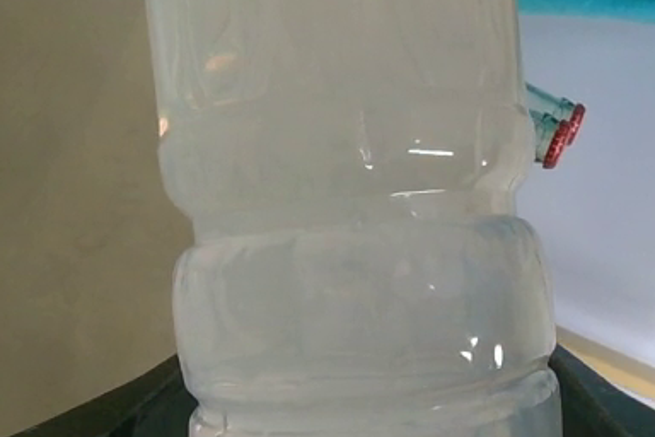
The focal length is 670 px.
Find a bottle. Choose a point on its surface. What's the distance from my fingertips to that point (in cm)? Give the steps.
Where the fingertips would meet: pixel (390, 345), depth ≈ 14.9 cm
Bottle: pixel (364, 313), depth ≈ 9.0 cm
Forward = object depth - fingertip depth = 9.0 - 14.9 = -5.9 cm
Right of the fingertips ≈ -0.1 cm
Down from the fingertips ≈ -1.1 cm
Straight-line distance = sqrt(forward^2 + right^2 + down^2) = sqrt((-5.9)^2 + (-0.1)^2 + (-1.1)^2) = 6.0 cm
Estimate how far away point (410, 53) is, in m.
0.097
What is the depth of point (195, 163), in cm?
9.6
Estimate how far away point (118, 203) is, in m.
0.194
